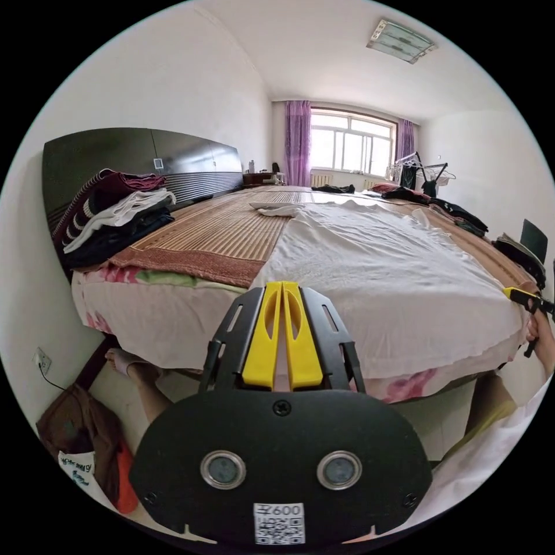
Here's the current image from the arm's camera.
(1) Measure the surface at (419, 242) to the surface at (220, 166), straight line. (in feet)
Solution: 7.2
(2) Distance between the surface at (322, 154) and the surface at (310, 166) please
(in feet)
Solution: 1.8
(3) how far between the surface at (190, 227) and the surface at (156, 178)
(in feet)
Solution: 1.1
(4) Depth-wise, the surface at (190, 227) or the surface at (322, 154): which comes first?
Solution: surface at (190, 227)
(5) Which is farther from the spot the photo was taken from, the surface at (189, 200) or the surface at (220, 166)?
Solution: surface at (220, 166)
